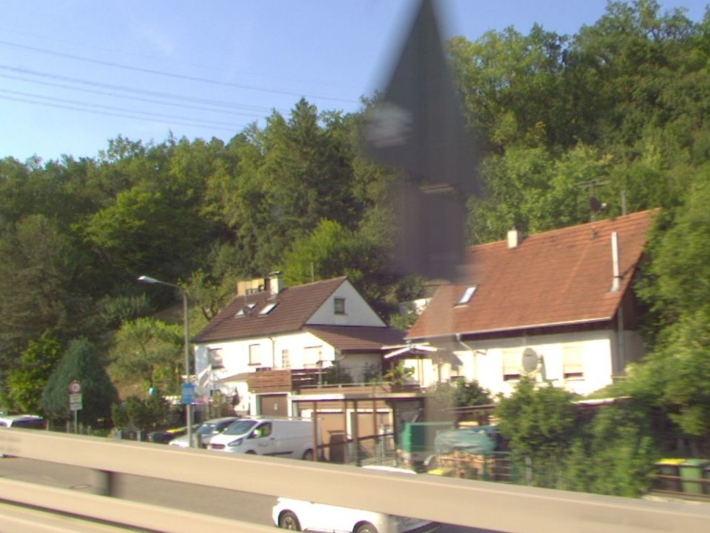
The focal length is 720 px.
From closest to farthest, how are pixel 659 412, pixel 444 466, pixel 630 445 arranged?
1. pixel 630 445
2. pixel 659 412
3. pixel 444 466

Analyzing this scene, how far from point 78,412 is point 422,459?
73.4ft

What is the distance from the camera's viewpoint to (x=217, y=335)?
4565 centimetres

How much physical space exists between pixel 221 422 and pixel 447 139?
32.2m

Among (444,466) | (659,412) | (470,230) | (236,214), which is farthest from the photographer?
(236,214)

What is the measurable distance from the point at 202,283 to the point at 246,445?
140 feet

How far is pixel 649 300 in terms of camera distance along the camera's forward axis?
25390 millimetres

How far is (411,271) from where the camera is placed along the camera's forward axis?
3183 millimetres

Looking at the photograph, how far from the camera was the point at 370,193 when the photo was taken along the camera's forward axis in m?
73.5

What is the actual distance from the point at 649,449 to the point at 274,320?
28.2 meters

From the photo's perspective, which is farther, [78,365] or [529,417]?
[78,365]

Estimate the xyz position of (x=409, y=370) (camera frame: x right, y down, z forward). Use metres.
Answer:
(2.75, 4.91, 35.25)

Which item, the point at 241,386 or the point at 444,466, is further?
the point at 241,386

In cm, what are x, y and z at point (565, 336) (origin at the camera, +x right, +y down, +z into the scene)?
(824, 262, 2731)

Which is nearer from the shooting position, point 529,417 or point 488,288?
point 529,417

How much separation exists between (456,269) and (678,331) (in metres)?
22.9

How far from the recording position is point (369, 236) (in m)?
57.4

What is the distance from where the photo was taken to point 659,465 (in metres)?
16.4

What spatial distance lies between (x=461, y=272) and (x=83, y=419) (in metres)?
40.1

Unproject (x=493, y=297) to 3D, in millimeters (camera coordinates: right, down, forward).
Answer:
(6049, 1298, 30889)

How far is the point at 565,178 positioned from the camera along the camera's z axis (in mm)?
40080

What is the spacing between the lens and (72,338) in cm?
4615

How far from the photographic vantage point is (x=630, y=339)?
26.8 meters
